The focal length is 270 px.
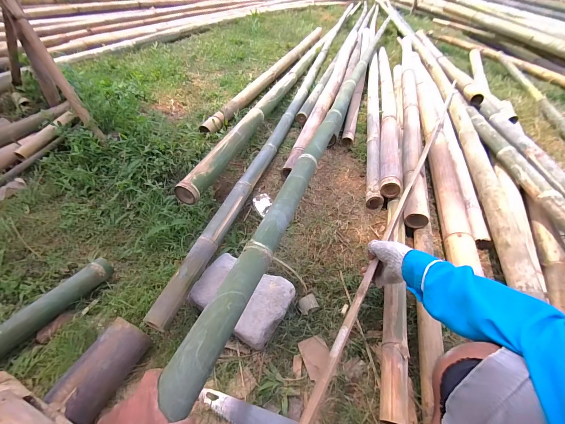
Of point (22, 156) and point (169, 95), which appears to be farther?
point (169, 95)

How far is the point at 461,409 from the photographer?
0.817ft

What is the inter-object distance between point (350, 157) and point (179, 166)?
734 mm

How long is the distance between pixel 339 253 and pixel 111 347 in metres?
0.65

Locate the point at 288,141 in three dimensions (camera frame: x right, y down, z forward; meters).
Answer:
(0.030, -0.329, 1.255)

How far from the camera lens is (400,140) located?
120.7 cm

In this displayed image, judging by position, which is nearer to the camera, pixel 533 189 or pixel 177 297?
pixel 177 297

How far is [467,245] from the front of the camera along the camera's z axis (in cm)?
78.3

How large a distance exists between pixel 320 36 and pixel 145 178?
226.4 centimetres

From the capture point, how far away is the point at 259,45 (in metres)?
2.13

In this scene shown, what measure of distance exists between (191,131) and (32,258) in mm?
740

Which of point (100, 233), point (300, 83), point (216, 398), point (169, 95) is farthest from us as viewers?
point (300, 83)

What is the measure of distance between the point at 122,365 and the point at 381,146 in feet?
3.69

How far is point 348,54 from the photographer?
1.93 m

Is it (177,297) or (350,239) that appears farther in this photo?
(350,239)

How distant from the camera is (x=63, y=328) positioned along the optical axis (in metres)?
0.67

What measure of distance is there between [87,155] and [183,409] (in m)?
1.12

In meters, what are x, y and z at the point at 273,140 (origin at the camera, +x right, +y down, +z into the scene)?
(-0.038, -0.309, 1.159)

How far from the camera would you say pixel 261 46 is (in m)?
2.15

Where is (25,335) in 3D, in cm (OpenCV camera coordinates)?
(-63.2, 30.4, 65.7)

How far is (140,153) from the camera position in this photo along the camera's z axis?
1117 mm

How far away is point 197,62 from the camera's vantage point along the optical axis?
1.88 meters

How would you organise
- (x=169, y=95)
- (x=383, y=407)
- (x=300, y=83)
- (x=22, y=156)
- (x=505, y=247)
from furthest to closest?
(x=300, y=83)
(x=169, y=95)
(x=22, y=156)
(x=505, y=247)
(x=383, y=407)
